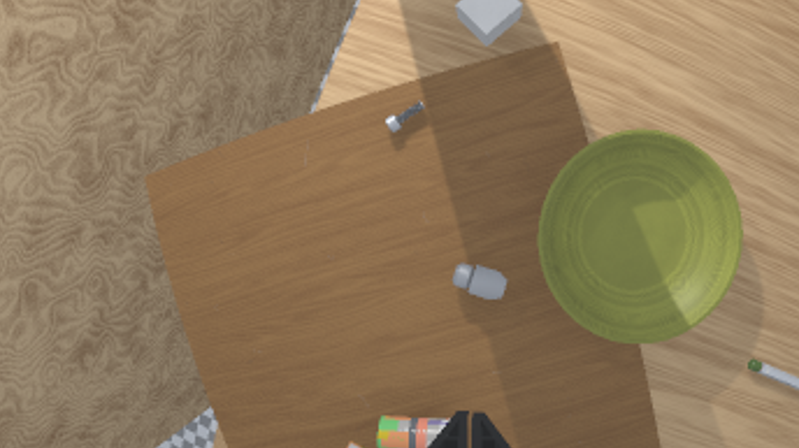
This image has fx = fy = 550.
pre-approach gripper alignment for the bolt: 2.1 inches left and 5.1 inches up
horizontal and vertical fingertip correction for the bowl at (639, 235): 5.1 inches right and 1.5 inches up
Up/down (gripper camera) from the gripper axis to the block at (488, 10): up
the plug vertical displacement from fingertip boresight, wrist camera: 0.2 inches up
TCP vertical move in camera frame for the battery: down
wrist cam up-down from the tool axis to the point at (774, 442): 6.0 inches down
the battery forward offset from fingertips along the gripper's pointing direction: 10.0 inches
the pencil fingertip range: 15.4 inches
